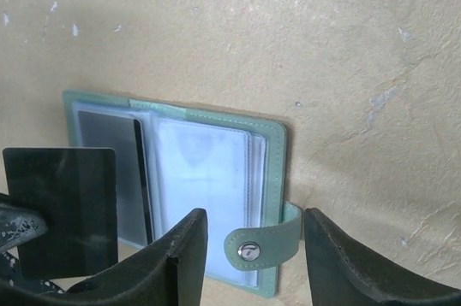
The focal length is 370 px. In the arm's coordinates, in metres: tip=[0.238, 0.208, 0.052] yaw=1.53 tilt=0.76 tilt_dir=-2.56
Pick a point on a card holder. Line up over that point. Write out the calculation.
Card holder: pixel (212, 153)
Spot straight below the gripper: (297, 184)
Offset right in the image: about -0.045 m
Offset up in the image: about 0.013 m
Image right, in the arm's axes = (cos(yaw), sin(yaw)) = (cos(1.53), sin(1.53)) = (0.041, 0.999)
Image up, in the arm's axes = (-sin(yaw), cos(yaw)) = (-0.999, 0.041)
Move = offset right * image right + offset up * image up = -0.045 * (0.041, 0.999) + 0.013 * (-0.999, 0.041) = (-0.015, -0.044) m
Target = tip + move = (0.238, 0.208) + (-0.015, -0.044) = (0.223, 0.164) m
Distance to move = sqrt((-0.015)^2 + (-0.044)^2) = 0.046 m
Lined up before moving (within 0.02 m)? 0.046 >= 0.02, so no
